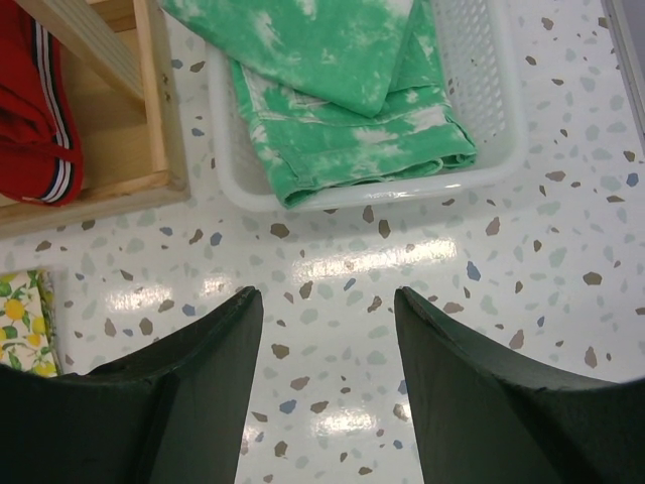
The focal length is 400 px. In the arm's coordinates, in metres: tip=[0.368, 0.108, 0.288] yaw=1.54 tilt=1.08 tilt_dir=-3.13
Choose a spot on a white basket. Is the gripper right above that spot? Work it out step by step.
White basket: pixel (474, 27)
Where the gripper would land: (349, 318)
Offset right in the picture ≈ 0.124 m
Offset up in the picture ≈ 0.272 m
Picture right, in the arm's axes = (cos(yaw), sin(yaw)) = (cos(1.54), sin(1.54)) = (0.031, 1.000)
Picture up, in the arm's axes = (-sin(yaw), cos(yaw)) = (-1.000, 0.031)
Move = offset right · picture right + offset up · picture up = 0.124 · (0.031, 1.000) + 0.272 · (-1.000, 0.031) = (-0.268, 0.132) m
New position = tip + move = (0.368, 0.108) + (-0.268, 0.132) = (0.100, 0.240) m
Length of the move = √((-0.268)² + 0.132²) = 0.299 m
Lined up (within 0.02 m)? 0.299 ≥ 0.02, so no
